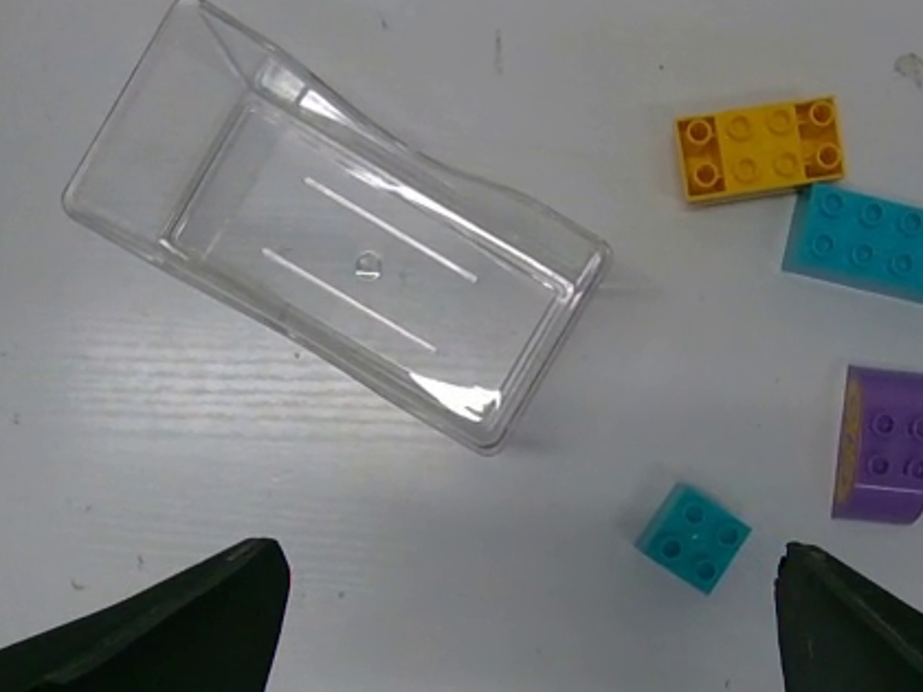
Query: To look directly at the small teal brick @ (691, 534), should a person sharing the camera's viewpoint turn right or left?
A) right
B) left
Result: A)
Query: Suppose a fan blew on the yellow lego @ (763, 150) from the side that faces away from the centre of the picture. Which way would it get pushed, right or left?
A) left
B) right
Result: A)
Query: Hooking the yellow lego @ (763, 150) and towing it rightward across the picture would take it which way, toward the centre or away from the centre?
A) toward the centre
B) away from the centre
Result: B)
